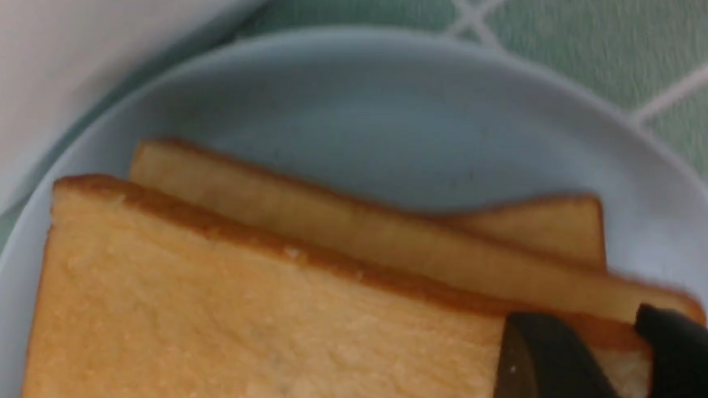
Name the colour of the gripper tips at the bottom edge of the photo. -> Black
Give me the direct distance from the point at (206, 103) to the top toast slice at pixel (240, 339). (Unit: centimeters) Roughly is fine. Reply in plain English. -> Just about 6 centimeters.
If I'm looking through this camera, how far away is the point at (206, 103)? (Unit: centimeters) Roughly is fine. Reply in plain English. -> It's about 17 centimeters away.
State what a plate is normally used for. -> Serving or holding food
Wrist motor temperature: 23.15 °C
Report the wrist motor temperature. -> 23.15 °C
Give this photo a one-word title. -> Toast
